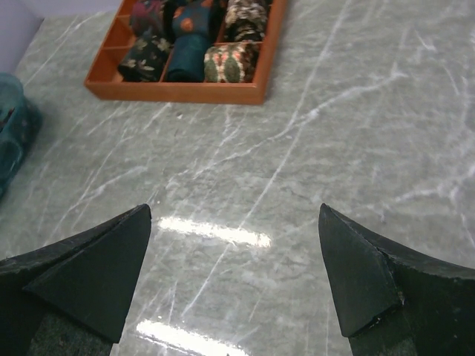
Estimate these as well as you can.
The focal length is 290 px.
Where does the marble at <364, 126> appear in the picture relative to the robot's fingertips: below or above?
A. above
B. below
A
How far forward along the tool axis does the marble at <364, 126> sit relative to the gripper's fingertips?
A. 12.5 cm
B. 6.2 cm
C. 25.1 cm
C
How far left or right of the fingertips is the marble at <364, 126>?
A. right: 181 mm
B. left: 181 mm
A
